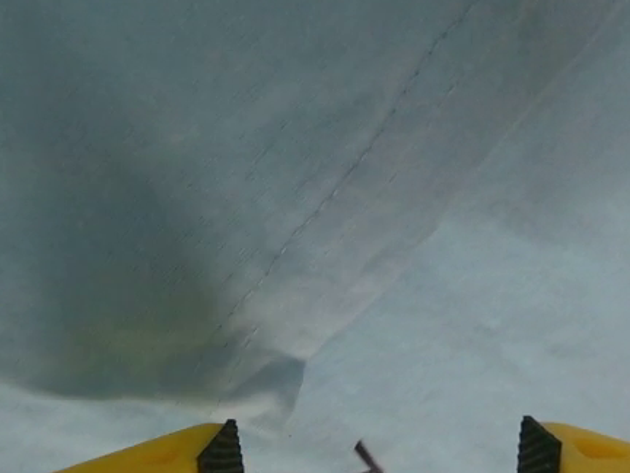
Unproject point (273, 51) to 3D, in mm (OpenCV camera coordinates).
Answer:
(-6, -26, 83)

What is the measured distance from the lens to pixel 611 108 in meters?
0.107

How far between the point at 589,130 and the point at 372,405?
76 millimetres

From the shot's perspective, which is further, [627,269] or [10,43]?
[627,269]

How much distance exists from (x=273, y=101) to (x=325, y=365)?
2.29 inches

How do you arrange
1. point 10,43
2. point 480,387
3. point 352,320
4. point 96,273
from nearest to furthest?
point 10,43, point 96,273, point 352,320, point 480,387

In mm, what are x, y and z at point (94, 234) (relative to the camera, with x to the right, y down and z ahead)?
(-33, 0, 90)

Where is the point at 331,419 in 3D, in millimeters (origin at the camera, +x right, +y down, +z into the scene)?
(4, 42, 130)

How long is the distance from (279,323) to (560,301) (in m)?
0.070

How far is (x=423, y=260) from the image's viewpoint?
4.44 inches

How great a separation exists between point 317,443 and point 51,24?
100mm

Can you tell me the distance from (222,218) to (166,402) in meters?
0.041

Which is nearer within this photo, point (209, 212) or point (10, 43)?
point (10, 43)

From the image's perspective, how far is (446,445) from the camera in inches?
5.93

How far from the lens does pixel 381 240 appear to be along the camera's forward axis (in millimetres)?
107

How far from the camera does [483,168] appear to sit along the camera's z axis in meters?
0.106

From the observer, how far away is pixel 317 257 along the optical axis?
10.4cm

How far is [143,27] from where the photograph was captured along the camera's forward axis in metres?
0.076

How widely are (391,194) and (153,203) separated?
1.58 inches

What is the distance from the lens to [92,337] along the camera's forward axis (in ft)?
0.325

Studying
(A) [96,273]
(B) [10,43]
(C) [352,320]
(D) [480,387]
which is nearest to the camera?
(B) [10,43]

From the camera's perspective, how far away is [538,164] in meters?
0.109

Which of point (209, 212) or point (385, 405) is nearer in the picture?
point (209, 212)
